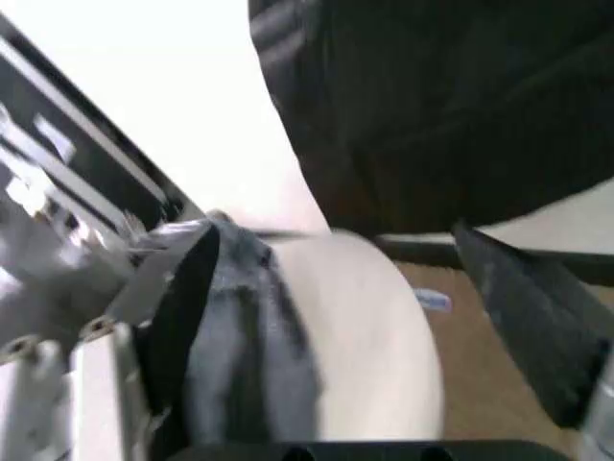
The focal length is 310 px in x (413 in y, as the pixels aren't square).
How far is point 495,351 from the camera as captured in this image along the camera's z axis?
47.3cm
